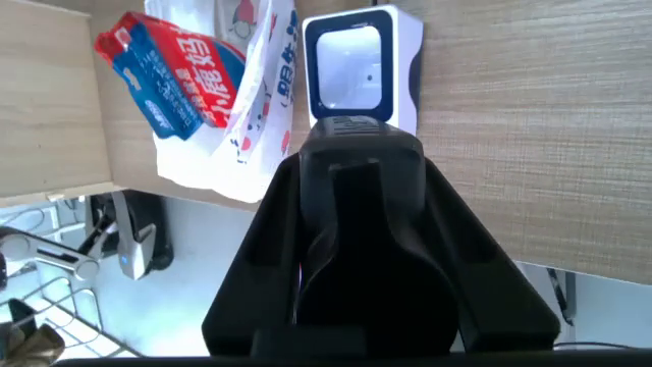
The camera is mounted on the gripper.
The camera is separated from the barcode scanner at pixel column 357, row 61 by 27.7 cm.
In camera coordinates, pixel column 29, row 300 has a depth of 262.0 cm.
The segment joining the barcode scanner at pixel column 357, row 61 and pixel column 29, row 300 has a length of 349.6 cm.
